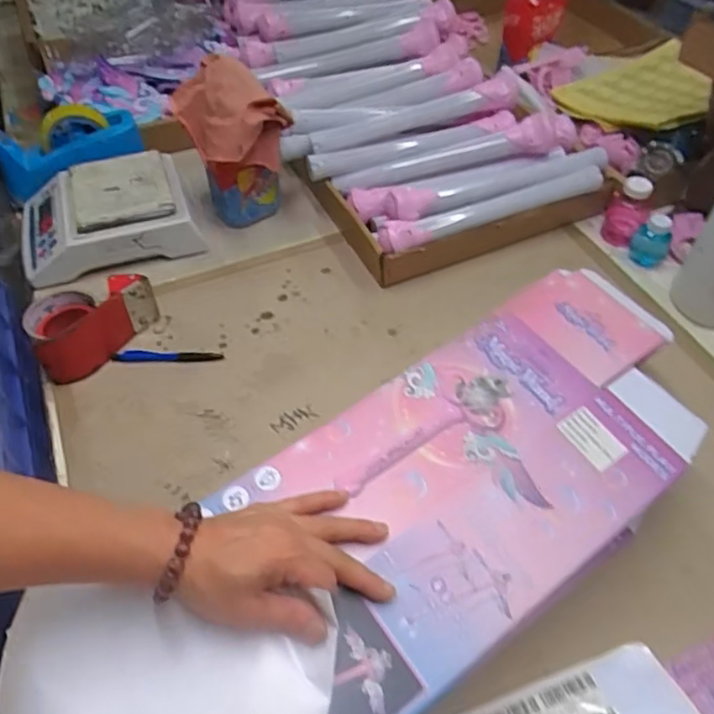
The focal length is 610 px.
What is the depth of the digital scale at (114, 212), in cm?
83.9
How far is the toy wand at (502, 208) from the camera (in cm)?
79.6
